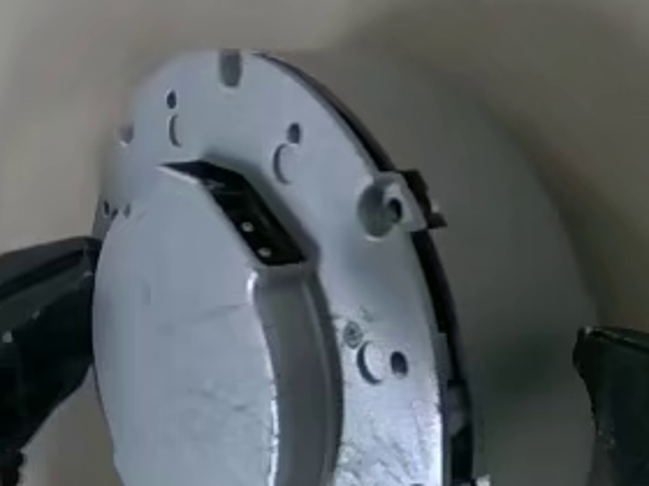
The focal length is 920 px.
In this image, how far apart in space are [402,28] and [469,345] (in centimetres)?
5.6

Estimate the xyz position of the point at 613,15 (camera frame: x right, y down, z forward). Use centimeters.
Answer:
(3.4, -2.7, 11.7)

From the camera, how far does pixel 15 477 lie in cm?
17.9

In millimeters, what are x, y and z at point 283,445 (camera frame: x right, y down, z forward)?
(-5, 25, 115)

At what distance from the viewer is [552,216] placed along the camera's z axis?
12.1 centimetres

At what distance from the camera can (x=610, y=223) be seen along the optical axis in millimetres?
120

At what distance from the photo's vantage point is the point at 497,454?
108 millimetres

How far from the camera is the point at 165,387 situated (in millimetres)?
136

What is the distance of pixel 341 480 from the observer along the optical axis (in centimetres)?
11.7

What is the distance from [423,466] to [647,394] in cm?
2.5

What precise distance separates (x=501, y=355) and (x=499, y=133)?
0.03m

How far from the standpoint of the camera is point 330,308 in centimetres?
11.6

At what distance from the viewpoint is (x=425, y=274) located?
10.5 cm

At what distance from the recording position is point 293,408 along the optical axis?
0.375 ft

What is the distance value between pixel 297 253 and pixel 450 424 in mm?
29

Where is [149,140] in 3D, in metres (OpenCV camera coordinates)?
(-0.028, -0.017, 0.146)

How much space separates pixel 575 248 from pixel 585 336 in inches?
0.82
